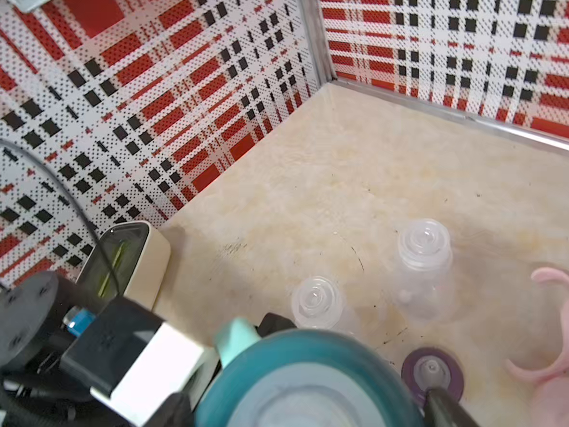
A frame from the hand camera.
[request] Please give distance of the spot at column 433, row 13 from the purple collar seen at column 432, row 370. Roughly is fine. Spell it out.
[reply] Fifty-seven centimetres
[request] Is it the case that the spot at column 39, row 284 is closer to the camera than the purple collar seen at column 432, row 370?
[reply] Yes
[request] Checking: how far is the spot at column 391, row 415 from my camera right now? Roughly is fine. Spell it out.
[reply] Seven centimetres
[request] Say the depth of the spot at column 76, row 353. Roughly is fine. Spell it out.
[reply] Thirteen centimetres
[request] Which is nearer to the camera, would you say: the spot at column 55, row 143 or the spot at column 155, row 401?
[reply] The spot at column 155, row 401
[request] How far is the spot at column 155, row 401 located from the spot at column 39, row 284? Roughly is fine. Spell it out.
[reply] Twelve centimetres
